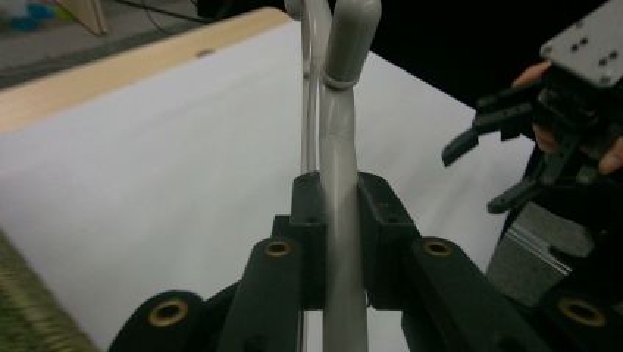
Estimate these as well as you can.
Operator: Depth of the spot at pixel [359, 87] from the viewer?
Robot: The depth is 540 mm.
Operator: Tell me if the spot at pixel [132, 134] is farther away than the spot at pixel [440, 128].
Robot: no
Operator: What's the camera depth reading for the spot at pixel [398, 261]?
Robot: Roughly 78 mm from the viewpoint.
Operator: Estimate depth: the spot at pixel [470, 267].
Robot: I'd estimate 64 mm.
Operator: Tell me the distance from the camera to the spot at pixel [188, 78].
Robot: Its depth is about 462 mm.
